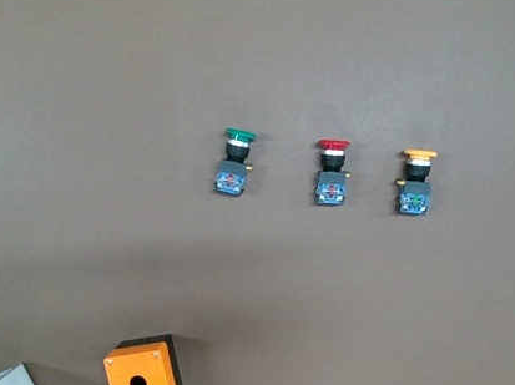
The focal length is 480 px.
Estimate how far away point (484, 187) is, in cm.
60.8
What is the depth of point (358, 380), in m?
0.656
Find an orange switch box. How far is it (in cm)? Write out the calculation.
Position in the image: (144, 378)
Edge pixels: (109, 382), (178, 369)
Apparent span = √((178 − 109)² + (382 − 369)²) = 70 px
Physical span ≈ 8.5 cm
Depth = focal length × physical span ÷ apparent span = 480 × 8.5 ÷ 70 = 58.3 cm
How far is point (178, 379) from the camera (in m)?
0.647
